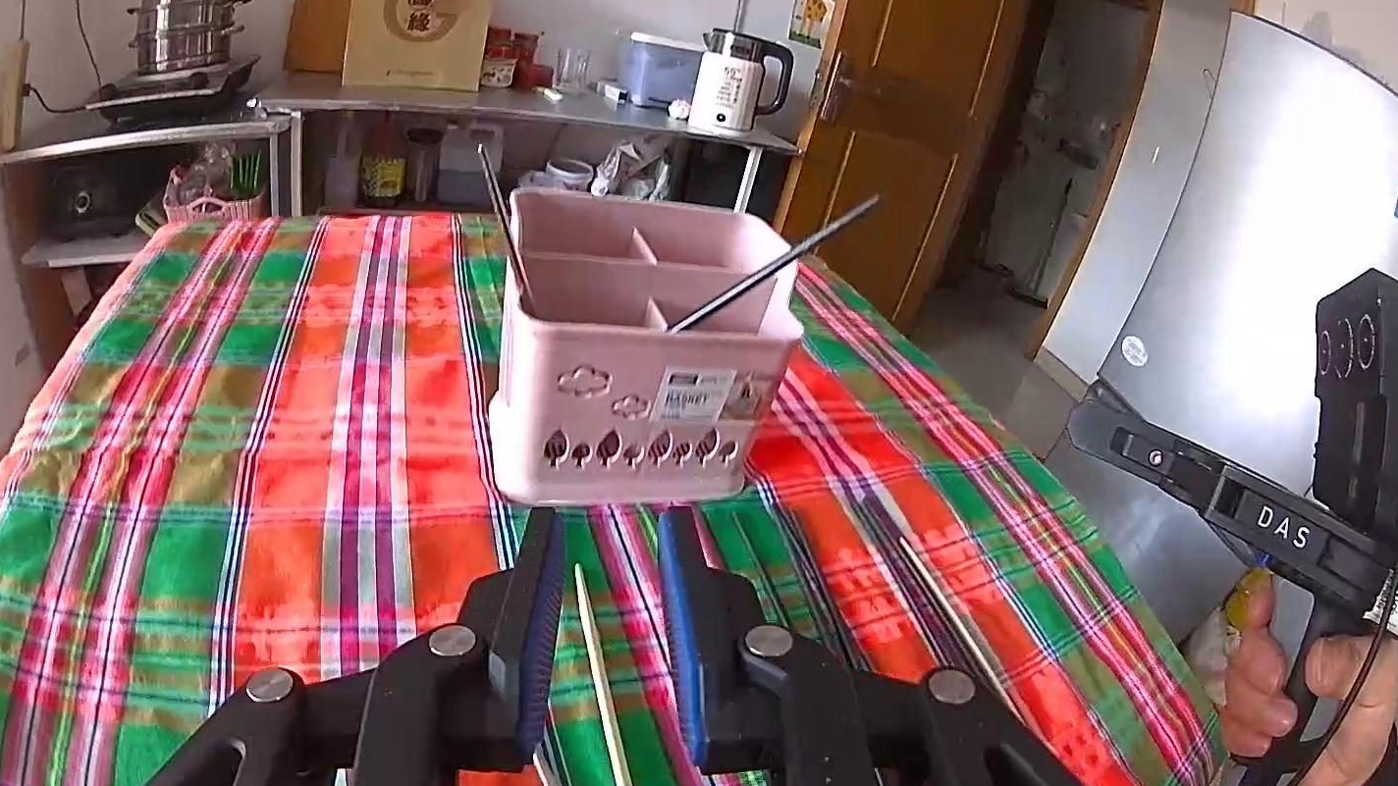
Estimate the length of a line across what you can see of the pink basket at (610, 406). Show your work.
True size ≈ 17.2 cm
Edges: (630, 502), (664, 202)
Apparent size = √((664 − 630)² + (502 − 202)²) = 302 px
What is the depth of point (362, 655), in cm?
21.7
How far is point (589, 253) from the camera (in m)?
0.34
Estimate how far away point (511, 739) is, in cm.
6.5
